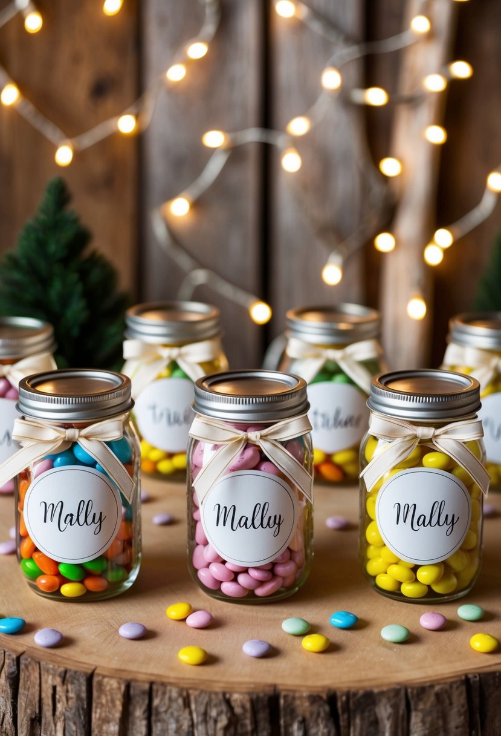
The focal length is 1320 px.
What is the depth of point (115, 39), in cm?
113.9
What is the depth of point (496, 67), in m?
1.128
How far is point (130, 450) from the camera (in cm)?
78.1
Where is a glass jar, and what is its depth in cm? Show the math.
Pixel: (422, 486)
Opposite edges: (419, 601), (423, 370)
Span in the image = sqrt((423 - 419)^2 + (601 - 370)^2) = 231 px
Actual span: about 13.2 cm
Distance = focal length * actual span / span in the image = 1320 * 13.2 / 231 = 75.4 cm
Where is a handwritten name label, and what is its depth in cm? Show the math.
Pixel: (423, 514)
Opposite edges: (420, 468), (426, 564)
Span in the image = sqrt((426 - 420)^2 + (564 - 468)^2) = 96 px
Actual span: about 5.4 cm
Distance = focal length * actual span / span in the image = 1320 * 5.4 / 96 = 74.3 cm
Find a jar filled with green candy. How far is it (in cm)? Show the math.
Pixel: (335, 380)
Opposite edges: (332, 306), (339, 483)
Span in the image = sqrt((339 - 332)^2 + (483 - 306)^2) = 177 px
Actual span: about 12.3 cm
Distance = focal length * actual span / span in the image = 1320 * 12.3 / 177 = 91.7 cm
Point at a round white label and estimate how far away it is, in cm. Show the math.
Pixel: (249, 517)
Opposite edges: (211, 545), (290, 488)
Span in the image = sqrt((290 - 211)^2 + (545 - 488)^2) = 97 px
Actual span: about 5.5 cm
Distance = focal length * actual span / span in the image = 1320 * 5.5 / 97 = 74.8 cm
